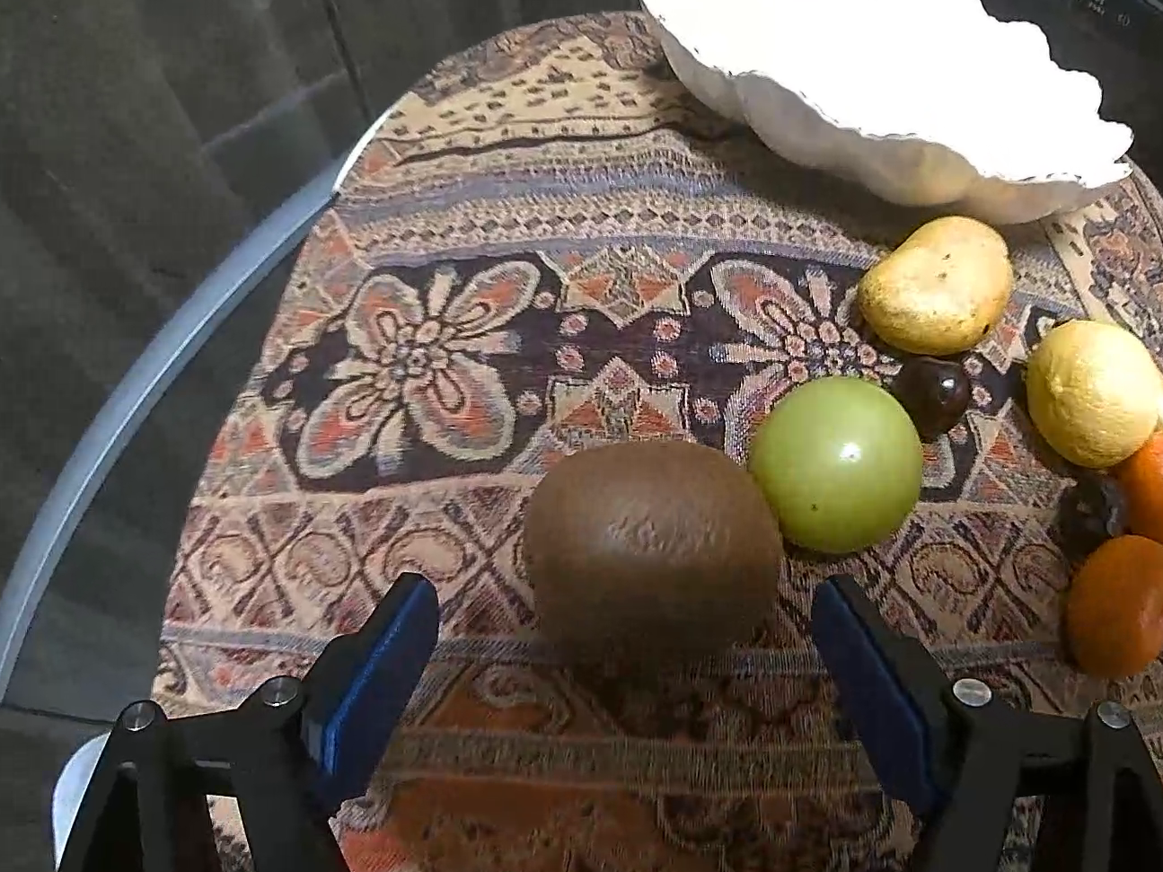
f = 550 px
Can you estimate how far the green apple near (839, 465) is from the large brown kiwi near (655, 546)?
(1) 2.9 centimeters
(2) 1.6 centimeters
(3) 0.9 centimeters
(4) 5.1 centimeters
(4)
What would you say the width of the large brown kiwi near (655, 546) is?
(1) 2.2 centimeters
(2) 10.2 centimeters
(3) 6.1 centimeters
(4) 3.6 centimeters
(3)
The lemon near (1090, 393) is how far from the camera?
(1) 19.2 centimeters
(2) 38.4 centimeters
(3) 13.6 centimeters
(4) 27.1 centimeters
(3)
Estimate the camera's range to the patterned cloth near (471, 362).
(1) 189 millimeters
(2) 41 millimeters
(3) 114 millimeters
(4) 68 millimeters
(1)
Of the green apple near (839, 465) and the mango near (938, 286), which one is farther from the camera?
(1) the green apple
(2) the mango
(2)
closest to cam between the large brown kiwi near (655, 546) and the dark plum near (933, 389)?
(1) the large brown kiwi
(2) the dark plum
(1)
